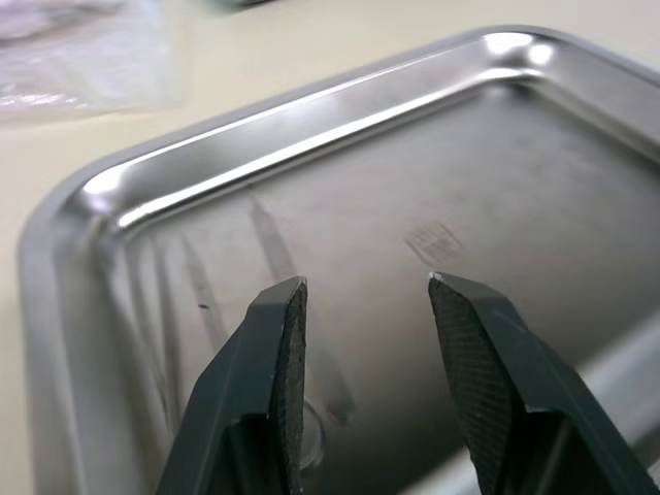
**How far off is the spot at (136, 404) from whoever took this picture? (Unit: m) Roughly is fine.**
0.13

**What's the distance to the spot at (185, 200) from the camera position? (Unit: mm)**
191

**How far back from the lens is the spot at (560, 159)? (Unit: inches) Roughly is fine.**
8

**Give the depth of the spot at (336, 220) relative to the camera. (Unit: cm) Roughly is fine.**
20

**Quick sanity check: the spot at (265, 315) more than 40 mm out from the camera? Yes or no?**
Yes

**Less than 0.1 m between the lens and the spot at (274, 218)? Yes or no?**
No

